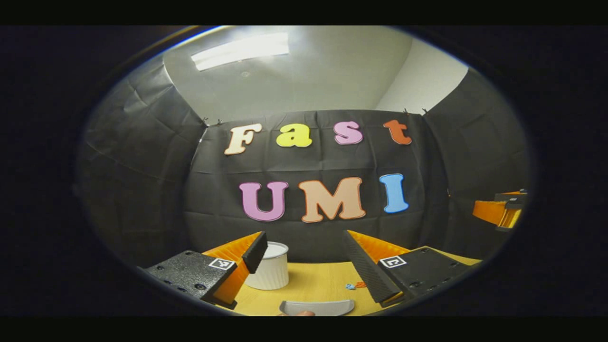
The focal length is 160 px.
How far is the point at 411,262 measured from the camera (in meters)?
0.06

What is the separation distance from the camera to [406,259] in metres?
0.07

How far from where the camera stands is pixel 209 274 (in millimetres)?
57

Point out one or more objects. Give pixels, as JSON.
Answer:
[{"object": "yellow table", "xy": [309, 280]}, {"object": "white ribbed garbage bin", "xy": [271, 273]}, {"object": "curved grey dustpan", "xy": [317, 307]}]
